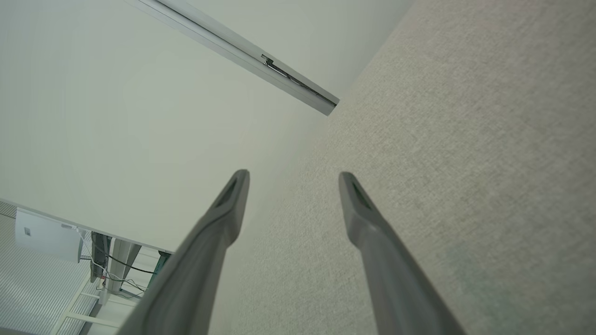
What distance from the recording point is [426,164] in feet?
0.568

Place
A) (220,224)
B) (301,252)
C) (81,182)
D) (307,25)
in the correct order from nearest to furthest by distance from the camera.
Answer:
(220,224) → (301,252) → (307,25) → (81,182)

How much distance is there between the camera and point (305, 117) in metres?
0.718

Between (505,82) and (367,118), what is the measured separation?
0.141m

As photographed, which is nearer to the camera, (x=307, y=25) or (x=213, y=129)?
(x=307, y=25)

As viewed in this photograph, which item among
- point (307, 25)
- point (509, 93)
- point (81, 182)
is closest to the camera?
point (509, 93)

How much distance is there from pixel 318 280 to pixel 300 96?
556 millimetres

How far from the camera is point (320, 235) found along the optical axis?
0.255 meters

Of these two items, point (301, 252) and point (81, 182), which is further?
point (81, 182)

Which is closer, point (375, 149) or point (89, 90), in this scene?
point (375, 149)

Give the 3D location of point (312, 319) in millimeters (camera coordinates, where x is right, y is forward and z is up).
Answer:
(15, 211, -146)

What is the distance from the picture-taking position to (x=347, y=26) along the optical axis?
0.569 m

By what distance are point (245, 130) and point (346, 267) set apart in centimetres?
61.7

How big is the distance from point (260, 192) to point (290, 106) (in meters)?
0.373

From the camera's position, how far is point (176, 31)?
1.903 ft

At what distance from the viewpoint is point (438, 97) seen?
19.2 cm

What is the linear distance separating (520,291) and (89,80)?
0.953m

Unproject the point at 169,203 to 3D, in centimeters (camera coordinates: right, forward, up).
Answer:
(-53.0, 94.4, -16.3)

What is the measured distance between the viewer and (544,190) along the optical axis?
0.109 metres

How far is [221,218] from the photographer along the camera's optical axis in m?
0.080

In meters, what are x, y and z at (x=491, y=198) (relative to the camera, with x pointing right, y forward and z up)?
(0.112, 0.127, -0.020)

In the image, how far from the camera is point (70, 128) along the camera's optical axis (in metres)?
0.733

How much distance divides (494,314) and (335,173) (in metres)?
0.192
